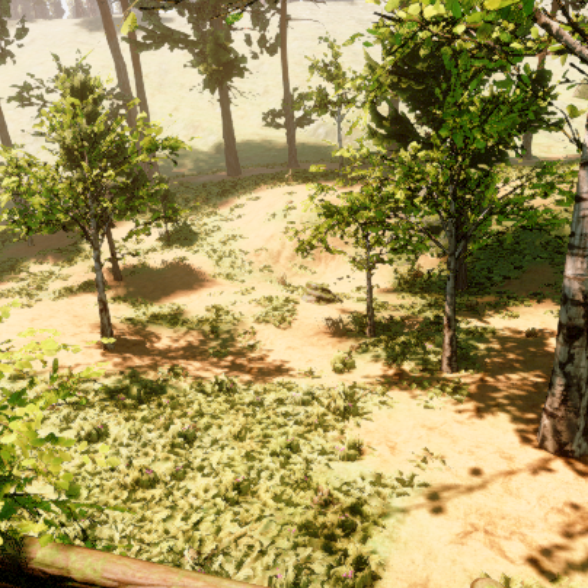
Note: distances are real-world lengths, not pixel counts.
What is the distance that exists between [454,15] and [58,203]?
9.83 metres

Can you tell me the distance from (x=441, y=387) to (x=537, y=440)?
8.57ft

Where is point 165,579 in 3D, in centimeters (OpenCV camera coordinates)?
(-71, 158, 246)

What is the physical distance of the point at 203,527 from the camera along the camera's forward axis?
7337 mm

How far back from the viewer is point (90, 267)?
2356 cm

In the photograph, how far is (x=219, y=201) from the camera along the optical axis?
96.8 feet

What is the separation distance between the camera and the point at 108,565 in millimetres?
2570

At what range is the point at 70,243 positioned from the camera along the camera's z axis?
26825 mm

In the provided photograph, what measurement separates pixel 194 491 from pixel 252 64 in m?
68.6

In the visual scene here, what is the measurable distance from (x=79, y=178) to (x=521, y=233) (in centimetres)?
1950

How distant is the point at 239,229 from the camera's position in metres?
25.6

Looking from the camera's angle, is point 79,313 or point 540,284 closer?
point 79,313

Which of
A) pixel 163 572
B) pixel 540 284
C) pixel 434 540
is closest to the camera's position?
pixel 163 572

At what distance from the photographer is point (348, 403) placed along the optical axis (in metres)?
10.8

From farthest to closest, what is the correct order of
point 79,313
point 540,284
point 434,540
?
1. point 540,284
2. point 79,313
3. point 434,540

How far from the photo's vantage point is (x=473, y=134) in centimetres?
853

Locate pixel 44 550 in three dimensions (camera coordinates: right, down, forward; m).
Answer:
(-1.53, 1.57, 2.69)

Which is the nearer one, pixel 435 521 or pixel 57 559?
pixel 57 559

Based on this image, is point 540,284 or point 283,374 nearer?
point 283,374

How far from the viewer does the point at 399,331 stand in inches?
611

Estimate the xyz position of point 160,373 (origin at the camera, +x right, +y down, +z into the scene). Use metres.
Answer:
(-3.91, 2.33, 13.22)

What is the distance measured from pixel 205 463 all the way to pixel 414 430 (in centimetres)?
447

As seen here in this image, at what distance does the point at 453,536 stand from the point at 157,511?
15.7 feet
